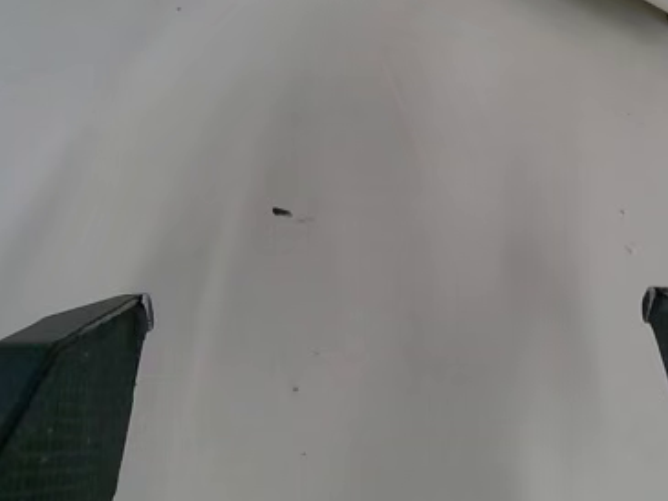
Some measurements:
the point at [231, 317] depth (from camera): 17 cm.
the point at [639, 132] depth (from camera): 21 cm.
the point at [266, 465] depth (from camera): 15 cm.
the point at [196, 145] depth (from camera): 20 cm.
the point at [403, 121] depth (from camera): 21 cm.
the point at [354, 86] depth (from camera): 22 cm.
